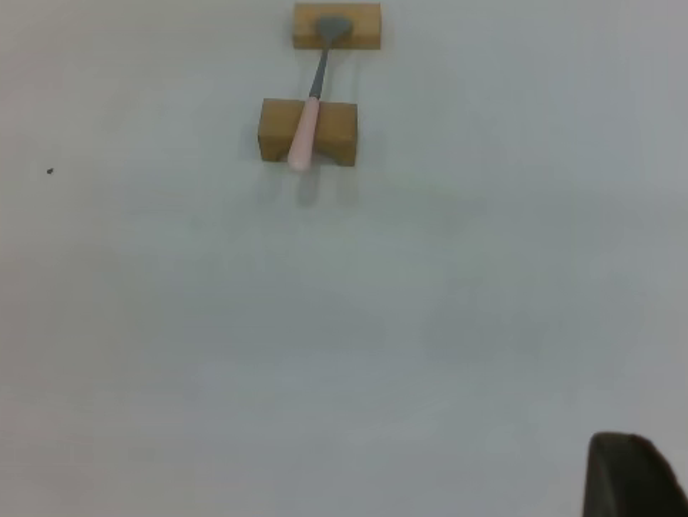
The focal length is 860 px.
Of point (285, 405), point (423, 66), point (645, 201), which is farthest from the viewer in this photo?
point (423, 66)

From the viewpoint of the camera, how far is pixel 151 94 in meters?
0.607

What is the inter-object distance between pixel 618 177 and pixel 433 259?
0.460 ft

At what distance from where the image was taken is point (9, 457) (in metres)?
0.478

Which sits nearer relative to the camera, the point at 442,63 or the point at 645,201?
the point at 645,201

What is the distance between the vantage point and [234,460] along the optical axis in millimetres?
477

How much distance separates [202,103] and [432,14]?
18.4 centimetres

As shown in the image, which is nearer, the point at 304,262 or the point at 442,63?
the point at 304,262

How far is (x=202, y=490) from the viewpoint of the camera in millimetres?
469

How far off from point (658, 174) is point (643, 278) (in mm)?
82

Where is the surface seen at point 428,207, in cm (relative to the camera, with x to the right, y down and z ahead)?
(5.4, -3.3, 56.0)

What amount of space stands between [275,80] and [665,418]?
13.35 inches

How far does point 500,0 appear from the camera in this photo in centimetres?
65.2

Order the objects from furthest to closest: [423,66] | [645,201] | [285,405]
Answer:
[423,66], [645,201], [285,405]

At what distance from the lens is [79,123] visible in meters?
0.595

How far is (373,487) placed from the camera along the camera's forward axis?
469 millimetres

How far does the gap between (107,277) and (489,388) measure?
24.0cm

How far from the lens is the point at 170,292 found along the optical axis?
20.82 inches

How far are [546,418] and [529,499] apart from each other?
0.156ft

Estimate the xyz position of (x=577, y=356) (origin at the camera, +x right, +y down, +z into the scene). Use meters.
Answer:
(0.137, 0.058, 0.507)

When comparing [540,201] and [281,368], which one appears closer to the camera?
[281,368]

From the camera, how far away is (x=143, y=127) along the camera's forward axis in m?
0.592

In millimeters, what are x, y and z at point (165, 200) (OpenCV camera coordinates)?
(-115, -38, 563)
